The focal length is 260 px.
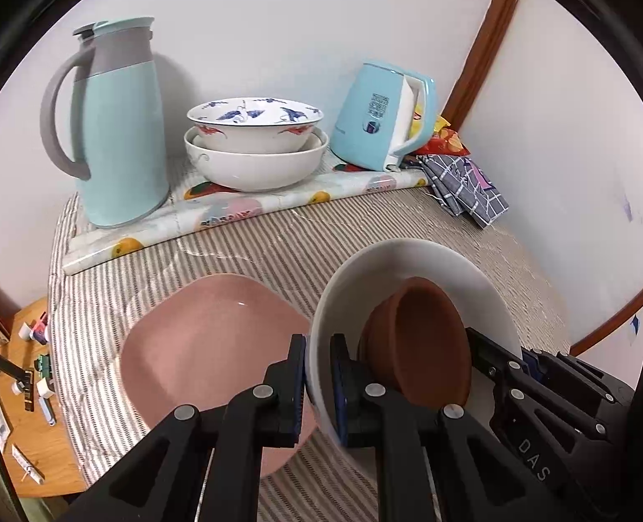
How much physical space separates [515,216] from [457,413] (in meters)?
0.811

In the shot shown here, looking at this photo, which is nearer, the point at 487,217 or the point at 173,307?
the point at 173,307

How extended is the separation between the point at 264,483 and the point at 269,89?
1.686 feet

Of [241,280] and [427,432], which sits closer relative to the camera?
[427,432]

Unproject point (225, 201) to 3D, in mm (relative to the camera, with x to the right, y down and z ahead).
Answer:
(-112, -71, 280)

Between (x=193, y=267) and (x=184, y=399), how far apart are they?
0.134m

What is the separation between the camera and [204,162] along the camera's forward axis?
9.85 inches

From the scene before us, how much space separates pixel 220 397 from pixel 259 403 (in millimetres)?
126

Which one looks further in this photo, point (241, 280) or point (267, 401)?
point (241, 280)

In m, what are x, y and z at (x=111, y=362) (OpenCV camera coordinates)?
(-0.184, 0.085, 0.153)

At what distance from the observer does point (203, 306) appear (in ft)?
0.636

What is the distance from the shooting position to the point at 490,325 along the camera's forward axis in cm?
12.6

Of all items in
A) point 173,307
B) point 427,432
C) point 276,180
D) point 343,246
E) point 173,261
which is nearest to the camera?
point 427,432

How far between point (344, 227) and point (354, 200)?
0.232ft

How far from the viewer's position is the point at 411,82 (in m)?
0.328

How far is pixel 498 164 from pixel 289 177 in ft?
2.301

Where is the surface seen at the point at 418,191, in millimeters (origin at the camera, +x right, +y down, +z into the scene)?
(194, -141, 476)

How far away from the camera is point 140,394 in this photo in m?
0.121

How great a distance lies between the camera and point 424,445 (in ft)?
0.200

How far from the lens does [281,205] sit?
0.310 m

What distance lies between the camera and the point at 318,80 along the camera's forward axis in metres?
0.390

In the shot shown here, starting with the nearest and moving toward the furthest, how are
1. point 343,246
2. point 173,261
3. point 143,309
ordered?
point 143,309 < point 173,261 < point 343,246

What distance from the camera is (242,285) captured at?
206 millimetres
